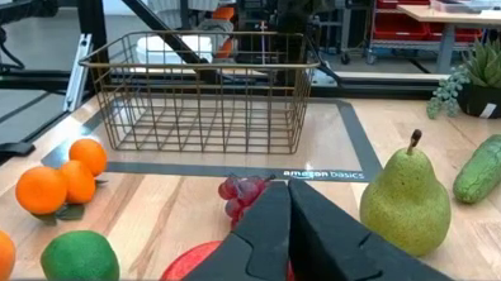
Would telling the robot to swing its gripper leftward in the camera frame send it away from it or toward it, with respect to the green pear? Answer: Away from it
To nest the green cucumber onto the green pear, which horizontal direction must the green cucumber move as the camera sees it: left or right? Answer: Left
